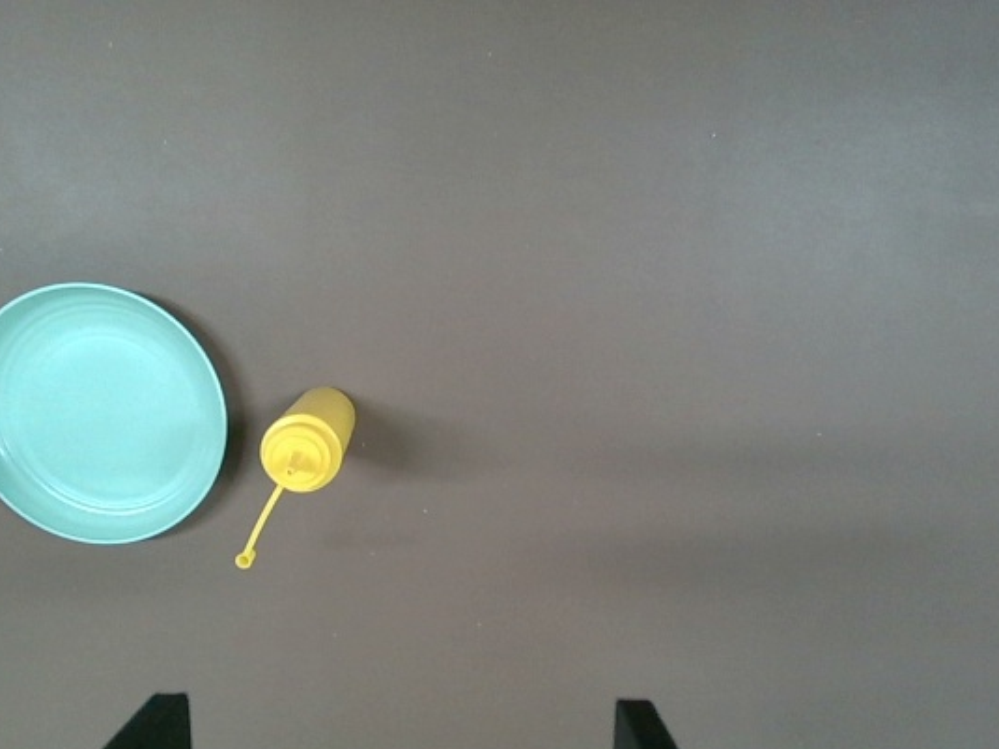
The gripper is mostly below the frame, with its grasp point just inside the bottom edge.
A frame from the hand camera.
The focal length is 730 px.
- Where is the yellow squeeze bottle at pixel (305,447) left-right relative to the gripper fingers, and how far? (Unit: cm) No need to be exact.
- 7 cm to the left
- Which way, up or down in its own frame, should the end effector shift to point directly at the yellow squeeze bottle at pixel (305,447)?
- up
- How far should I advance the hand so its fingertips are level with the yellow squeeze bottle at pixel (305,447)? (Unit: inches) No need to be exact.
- 10 in
